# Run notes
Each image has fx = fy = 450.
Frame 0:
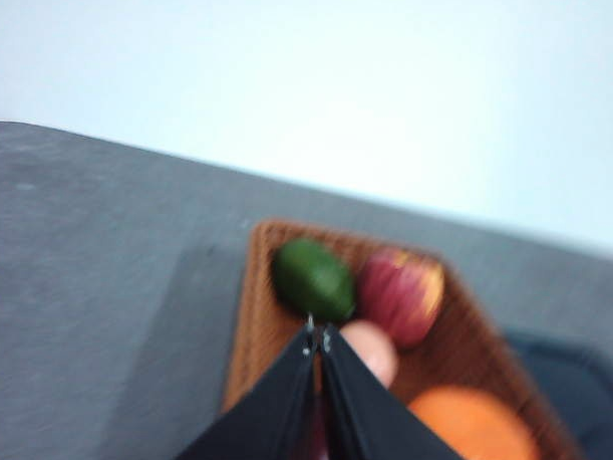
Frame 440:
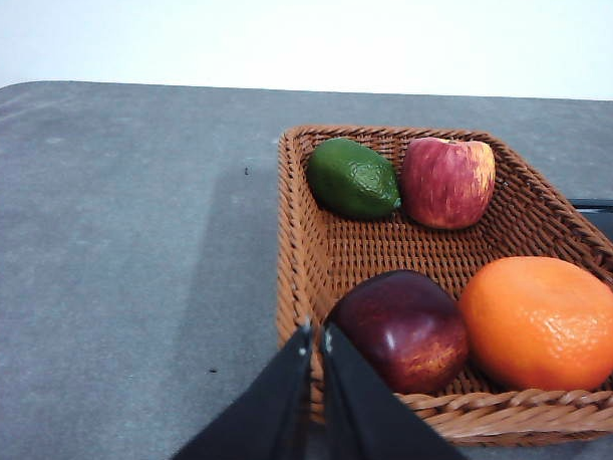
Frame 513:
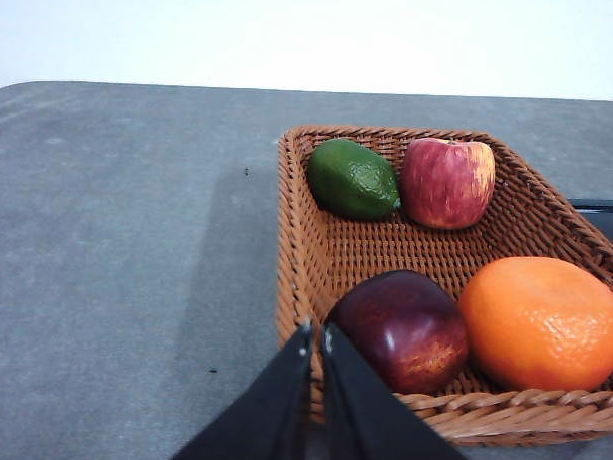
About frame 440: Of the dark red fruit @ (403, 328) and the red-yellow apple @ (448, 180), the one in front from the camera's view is the dark red fruit.
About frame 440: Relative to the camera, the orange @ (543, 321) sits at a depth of 20.4 centimetres.
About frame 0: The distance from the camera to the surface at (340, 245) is 43.7 centimetres.
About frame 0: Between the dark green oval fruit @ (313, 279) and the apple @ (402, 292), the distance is 7.2 centimetres.
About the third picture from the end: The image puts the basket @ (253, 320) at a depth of 28.1 centimetres.
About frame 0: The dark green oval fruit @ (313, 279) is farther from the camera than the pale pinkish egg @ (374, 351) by 5.8 centimetres.
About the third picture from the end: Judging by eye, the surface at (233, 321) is 37.8 centimetres from the camera.
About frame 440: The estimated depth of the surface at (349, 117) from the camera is 61.4 centimetres.
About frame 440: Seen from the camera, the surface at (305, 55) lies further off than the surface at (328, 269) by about 35.1 centimetres.
